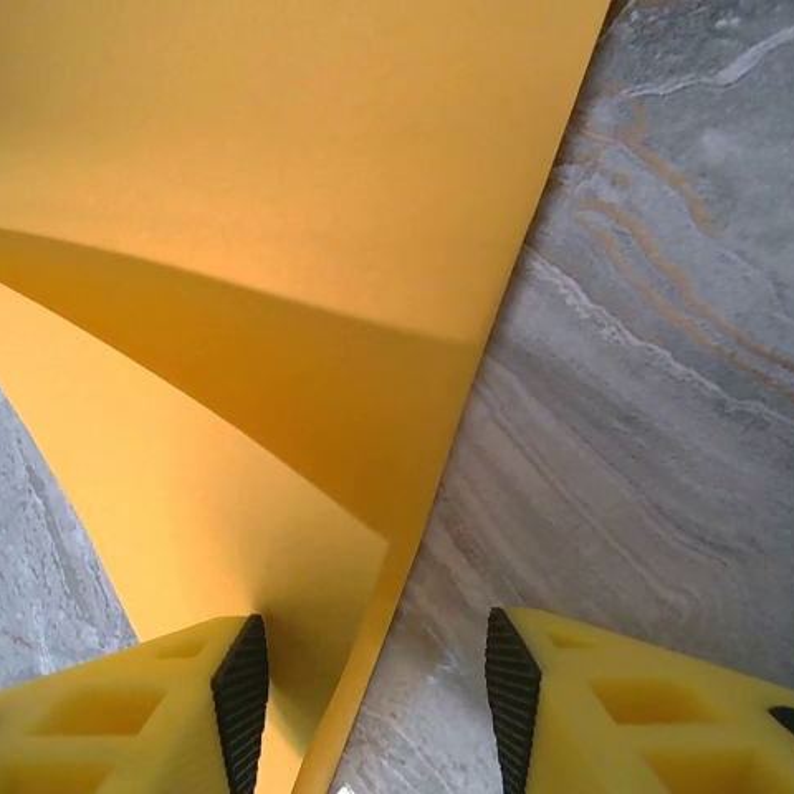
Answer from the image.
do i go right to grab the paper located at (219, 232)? No
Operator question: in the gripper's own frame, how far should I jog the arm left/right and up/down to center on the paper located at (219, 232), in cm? Shift 3.0 centimetres left and 4.7 centimetres up.
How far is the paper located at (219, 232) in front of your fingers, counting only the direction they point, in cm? It's 5.8 centimetres.
